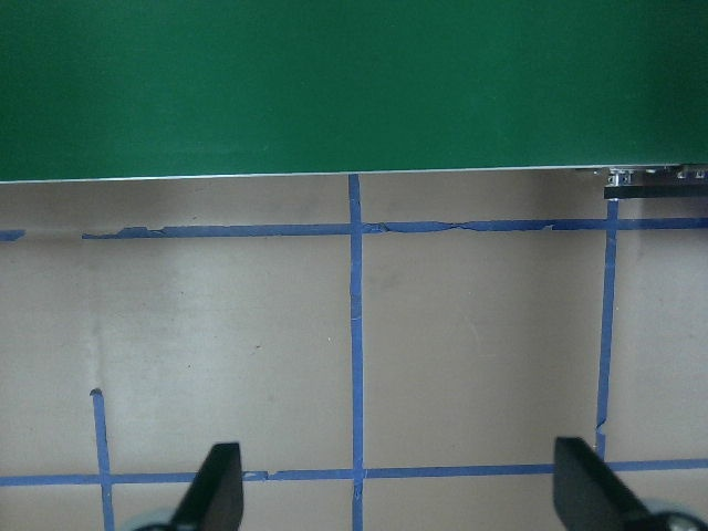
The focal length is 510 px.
the point at [218, 285] or the point at [427, 95] in front - the point at [427, 95]
the point at [209, 403] or the point at [616, 177] in front - the point at [616, 177]
the point at [69, 393] or the point at [108, 73] in front - the point at [108, 73]
distance the point at [209, 403] to the point at [616, 177] - 42 cm
